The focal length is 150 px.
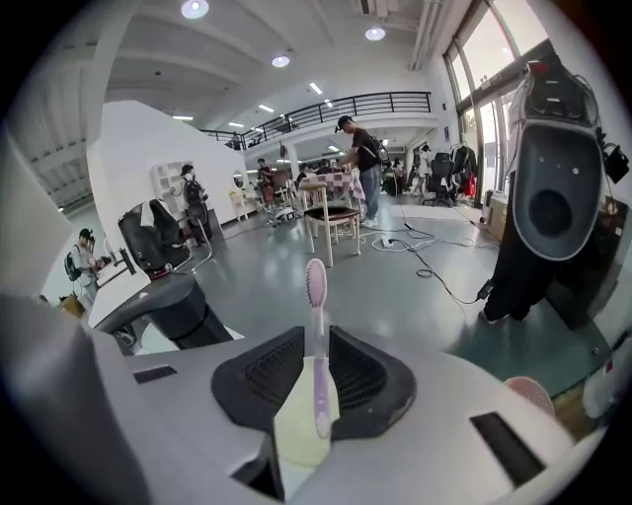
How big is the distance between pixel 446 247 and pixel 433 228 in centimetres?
56.4

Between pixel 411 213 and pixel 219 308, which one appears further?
pixel 411 213

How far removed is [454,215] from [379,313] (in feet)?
8.71

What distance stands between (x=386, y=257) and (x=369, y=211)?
36.92 inches

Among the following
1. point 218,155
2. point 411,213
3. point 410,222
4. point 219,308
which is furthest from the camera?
point 218,155

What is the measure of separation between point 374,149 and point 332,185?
80.8 cm

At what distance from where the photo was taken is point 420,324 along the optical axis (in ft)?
2.11

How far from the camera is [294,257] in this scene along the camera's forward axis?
4.924ft

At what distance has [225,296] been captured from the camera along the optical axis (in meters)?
1.07

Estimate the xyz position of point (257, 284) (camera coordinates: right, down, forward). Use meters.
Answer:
(-0.505, 0.250, 1.178)

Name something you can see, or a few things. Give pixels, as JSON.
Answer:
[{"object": "pale yellow-green cup", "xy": [300, 434]}]

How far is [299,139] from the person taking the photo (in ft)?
15.13

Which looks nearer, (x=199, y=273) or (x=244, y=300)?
(x=244, y=300)

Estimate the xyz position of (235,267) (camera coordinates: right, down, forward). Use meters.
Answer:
(-0.896, 0.144, 1.499)

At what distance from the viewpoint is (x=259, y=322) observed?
32.40 inches

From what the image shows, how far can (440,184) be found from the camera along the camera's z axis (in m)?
2.39

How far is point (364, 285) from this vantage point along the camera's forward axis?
0.99 m

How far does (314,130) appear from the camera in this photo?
430.8cm
